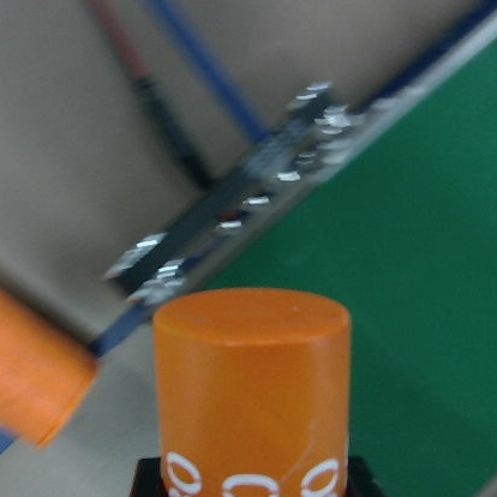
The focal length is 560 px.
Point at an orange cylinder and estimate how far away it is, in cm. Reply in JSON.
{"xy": [252, 360], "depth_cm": 11.1}
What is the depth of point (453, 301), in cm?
22.5
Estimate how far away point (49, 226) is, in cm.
27.1
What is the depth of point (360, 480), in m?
0.139
